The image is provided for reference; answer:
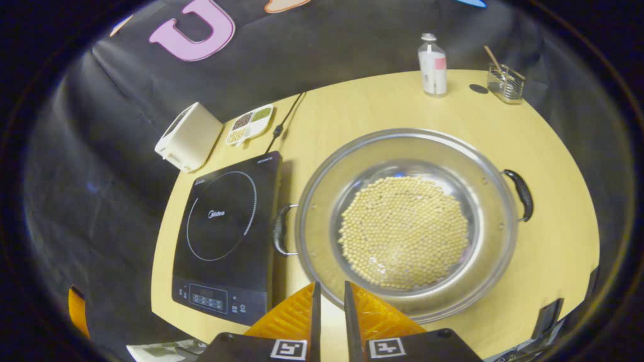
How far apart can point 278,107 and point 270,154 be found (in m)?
0.311

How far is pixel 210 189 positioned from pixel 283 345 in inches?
16.24

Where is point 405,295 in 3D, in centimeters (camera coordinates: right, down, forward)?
(10.7, 16.4, 20.4)

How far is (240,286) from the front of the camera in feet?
0.818

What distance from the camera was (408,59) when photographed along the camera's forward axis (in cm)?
45.9

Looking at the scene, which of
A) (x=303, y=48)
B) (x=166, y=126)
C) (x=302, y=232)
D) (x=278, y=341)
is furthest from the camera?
(x=166, y=126)

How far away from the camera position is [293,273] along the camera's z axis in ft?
0.945

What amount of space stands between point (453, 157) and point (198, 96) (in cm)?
72.9

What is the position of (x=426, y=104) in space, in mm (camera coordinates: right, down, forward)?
(238, -210, 400)

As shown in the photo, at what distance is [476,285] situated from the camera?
0.154 meters

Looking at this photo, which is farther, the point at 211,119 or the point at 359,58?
the point at 211,119

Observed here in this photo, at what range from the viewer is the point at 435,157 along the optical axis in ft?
0.872

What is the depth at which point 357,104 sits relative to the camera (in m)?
0.478

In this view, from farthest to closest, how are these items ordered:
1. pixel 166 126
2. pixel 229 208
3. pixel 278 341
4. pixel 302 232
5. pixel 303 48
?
pixel 166 126
pixel 303 48
pixel 229 208
pixel 302 232
pixel 278 341

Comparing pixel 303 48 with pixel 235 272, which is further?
pixel 303 48

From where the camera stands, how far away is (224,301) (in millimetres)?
241

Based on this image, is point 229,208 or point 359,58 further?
point 359,58

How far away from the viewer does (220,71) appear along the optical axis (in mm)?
472

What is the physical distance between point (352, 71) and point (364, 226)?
0.513 m

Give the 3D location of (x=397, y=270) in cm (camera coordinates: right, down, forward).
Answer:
(10.1, 13.4, 23.3)

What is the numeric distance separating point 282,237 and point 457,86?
59.6cm

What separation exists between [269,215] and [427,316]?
0.889ft

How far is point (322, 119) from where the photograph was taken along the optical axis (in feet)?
1.597
